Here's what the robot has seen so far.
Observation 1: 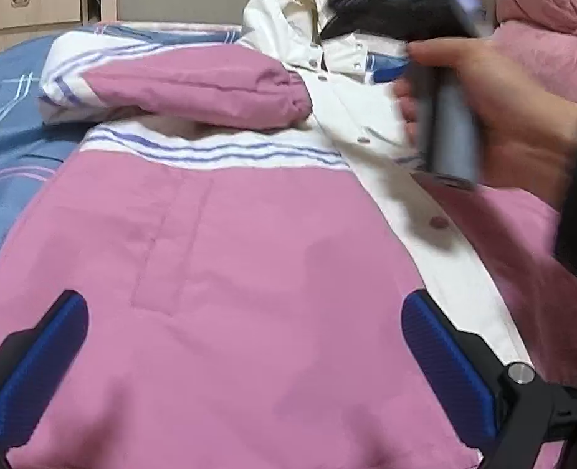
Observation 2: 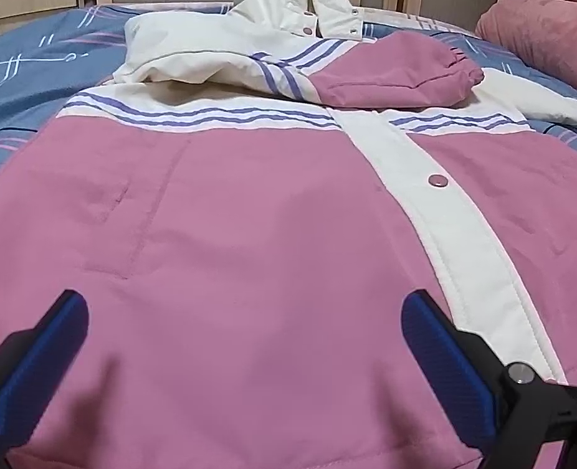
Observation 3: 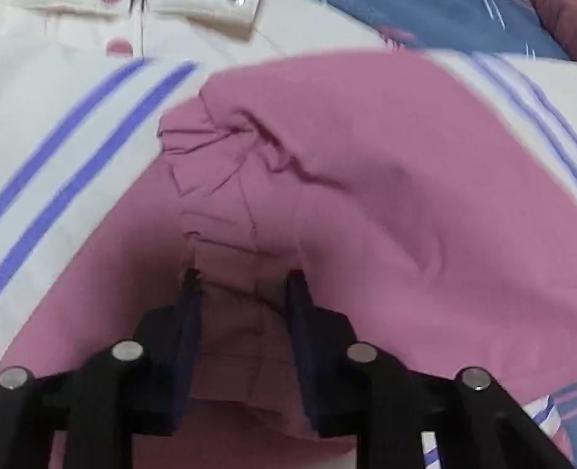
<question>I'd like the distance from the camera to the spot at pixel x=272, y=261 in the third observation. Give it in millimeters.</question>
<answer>approximately 131 mm</answer>
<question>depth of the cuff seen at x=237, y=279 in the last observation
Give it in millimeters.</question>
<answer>approximately 129 mm</answer>
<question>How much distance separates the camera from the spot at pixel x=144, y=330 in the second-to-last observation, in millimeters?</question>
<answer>approximately 142 mm</answer>
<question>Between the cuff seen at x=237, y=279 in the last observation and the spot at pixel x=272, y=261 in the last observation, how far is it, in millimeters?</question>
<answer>approximately 14 mm</answer>
